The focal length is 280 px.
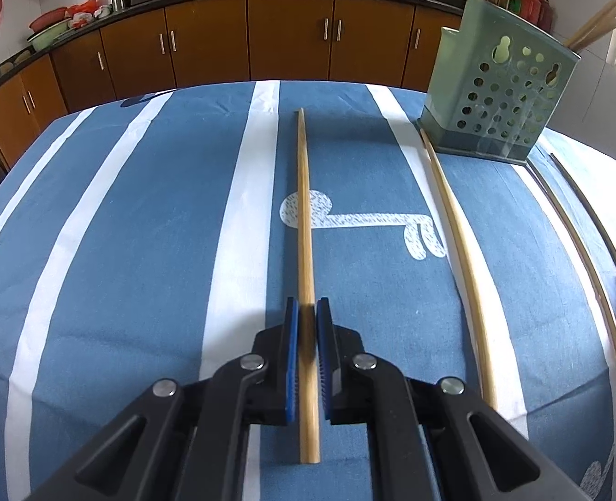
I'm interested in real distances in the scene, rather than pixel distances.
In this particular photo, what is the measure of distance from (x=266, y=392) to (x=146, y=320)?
0.294ft

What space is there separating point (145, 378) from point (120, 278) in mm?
61

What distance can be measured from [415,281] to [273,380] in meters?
0.101

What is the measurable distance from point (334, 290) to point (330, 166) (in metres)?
0.100

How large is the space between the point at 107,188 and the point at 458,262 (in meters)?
0.256

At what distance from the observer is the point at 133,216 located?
0.163m

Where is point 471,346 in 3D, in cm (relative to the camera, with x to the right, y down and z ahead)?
(8.4, 5.0, 12.2)

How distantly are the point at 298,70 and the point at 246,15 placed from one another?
0.378 meters

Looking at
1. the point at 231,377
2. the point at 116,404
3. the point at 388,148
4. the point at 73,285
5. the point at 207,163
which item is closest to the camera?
the point at 231,377

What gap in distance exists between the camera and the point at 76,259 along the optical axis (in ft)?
0.457

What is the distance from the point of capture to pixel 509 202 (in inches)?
7.52

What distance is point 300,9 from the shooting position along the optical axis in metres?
0.893

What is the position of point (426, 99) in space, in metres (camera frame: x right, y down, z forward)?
(0.114, -0.143, 0.227)

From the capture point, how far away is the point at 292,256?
151 millimetres

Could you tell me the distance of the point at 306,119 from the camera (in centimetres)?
24.0

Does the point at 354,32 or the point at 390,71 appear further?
the point at 390,71

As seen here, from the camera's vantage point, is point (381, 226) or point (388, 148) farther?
point (388, 148)

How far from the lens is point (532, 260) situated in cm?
15.6

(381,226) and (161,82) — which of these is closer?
(381,226)

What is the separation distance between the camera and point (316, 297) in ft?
0.450

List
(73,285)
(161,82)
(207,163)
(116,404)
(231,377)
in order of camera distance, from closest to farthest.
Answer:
1. (231,377)
2. (116,404)
3. (73,285)
4. (207,163)
5. (161,82)

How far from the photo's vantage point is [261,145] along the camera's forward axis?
0.212 meters

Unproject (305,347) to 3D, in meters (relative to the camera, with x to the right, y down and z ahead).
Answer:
(-0.001, 0.040, 0.112)
